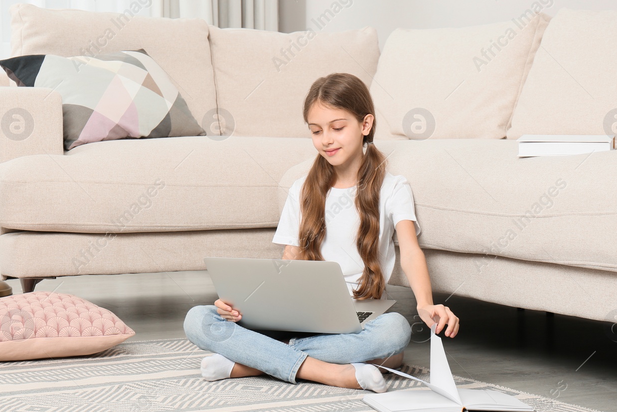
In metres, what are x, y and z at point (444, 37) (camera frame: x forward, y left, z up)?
(2.52, -0.45, 0.55)

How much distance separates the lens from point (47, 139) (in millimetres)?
2068

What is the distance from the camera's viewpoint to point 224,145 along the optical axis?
2.15 metres

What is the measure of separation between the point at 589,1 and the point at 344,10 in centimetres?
148

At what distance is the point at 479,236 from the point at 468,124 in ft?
2.70

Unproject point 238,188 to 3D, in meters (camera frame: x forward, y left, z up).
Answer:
(2.08, 0.19, 0.05)

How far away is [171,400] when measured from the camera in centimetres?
140

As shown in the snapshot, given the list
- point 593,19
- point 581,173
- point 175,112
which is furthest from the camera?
point 175,112

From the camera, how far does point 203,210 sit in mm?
2055

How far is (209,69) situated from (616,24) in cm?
139

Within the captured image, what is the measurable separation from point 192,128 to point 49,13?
1.97ft

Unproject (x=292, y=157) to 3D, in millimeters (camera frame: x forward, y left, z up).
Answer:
(2197, 45, 139)

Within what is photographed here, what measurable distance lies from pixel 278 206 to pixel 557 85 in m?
0.84

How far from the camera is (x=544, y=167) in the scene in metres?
1.51

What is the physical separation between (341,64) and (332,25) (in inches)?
40.7

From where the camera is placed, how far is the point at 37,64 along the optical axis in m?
2.34

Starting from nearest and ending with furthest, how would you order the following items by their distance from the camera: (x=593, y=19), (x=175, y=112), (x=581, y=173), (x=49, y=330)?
(x=581, y=173) → (x=49, y=330) → (x=593, y=19) → (x=175, y=112)

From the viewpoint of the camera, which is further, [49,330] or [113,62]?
[113,62]

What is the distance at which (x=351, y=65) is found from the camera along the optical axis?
9.40ft

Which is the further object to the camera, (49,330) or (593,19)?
(593,19)

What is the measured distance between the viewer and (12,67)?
236 centimetres

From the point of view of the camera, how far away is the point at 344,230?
5.66 feet
